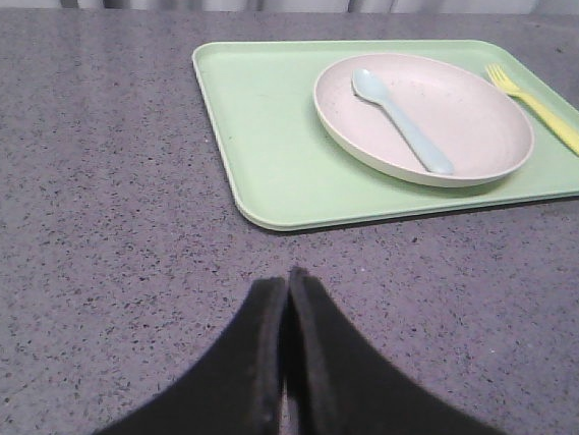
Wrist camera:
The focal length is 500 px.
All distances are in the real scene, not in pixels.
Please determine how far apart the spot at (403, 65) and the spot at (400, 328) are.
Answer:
roughly 12.2 inches
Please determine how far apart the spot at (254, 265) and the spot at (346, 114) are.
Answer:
roughly 7.9 inches
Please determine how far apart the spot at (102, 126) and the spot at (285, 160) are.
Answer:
roughly 6.1 inches
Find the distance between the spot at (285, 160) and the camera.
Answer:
roughly 16.3 inches
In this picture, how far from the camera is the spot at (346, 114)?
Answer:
roughly 18.4 inches
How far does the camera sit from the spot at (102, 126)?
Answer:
roughly 16.4 inches
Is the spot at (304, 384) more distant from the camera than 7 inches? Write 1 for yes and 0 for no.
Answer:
0
